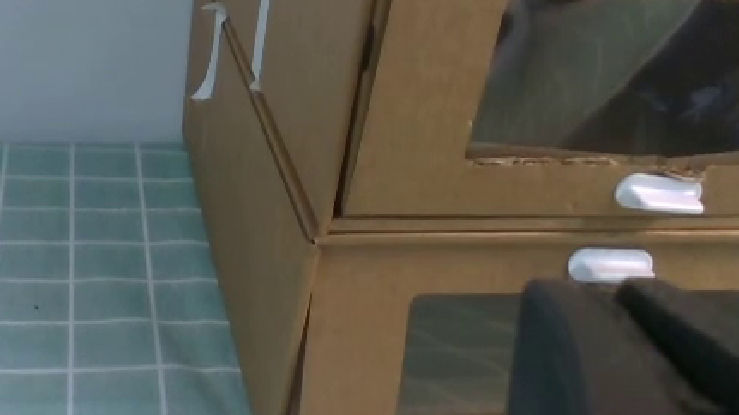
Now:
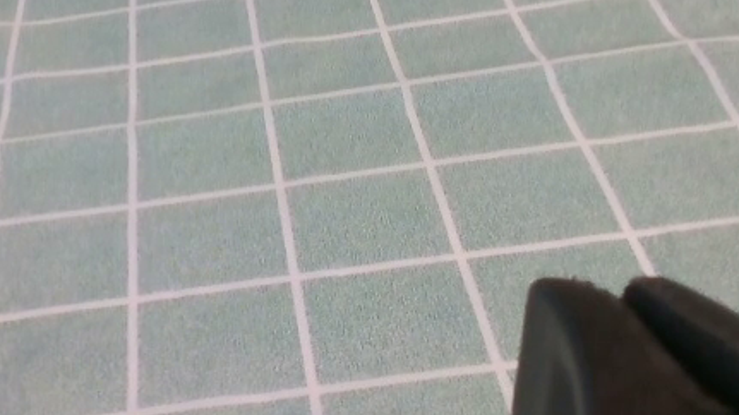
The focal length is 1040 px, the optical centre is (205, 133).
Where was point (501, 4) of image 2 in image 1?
out of view
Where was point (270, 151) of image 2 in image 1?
out of view
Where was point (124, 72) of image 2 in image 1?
out of view
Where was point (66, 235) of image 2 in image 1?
out of view
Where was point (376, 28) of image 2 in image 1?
out of view
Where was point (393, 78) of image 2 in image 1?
out of view
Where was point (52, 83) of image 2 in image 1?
out of view
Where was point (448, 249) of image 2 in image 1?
out of view
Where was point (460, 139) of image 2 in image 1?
out of view
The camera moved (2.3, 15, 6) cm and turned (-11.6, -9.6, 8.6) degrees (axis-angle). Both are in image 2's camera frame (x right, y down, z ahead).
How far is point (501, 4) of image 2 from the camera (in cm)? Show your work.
Match in image 1: out of view, so can't triangulate
Estimated depth ≈ 39.7 cm
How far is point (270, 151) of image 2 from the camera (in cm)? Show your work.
Match in image 1: out of view, so can't triangulate
Estimated depth ≈ 35.2 cm
